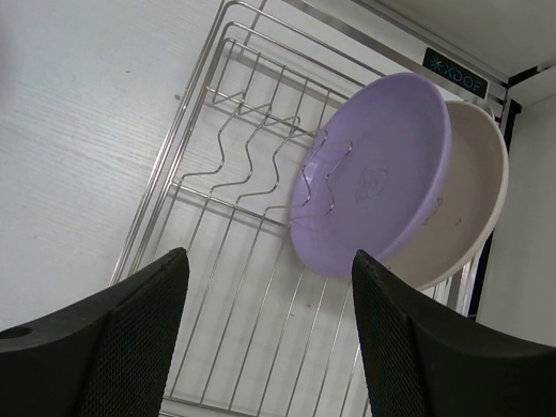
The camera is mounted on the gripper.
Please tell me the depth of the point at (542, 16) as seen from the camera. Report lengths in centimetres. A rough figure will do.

About 50 centimetres.

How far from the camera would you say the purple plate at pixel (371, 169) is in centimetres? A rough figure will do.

About 39 centimetres.

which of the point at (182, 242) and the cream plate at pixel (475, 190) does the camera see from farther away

The point at (182, 242).

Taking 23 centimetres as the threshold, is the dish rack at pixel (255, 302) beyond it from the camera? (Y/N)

Y.

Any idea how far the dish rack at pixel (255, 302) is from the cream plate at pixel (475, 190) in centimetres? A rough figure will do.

About 25 centimetres.

